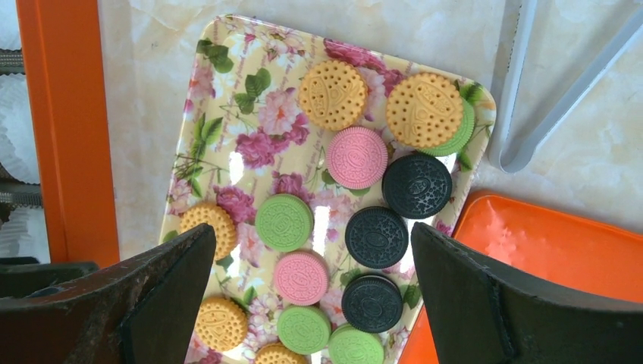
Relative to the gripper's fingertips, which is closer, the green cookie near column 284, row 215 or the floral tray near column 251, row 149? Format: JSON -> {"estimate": "green cookie"}
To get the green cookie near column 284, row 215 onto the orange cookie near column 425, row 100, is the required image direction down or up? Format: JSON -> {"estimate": "up"}
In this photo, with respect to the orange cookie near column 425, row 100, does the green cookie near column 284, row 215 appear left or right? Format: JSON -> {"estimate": "left"}
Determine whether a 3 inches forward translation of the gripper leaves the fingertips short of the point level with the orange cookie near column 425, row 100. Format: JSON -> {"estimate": true}
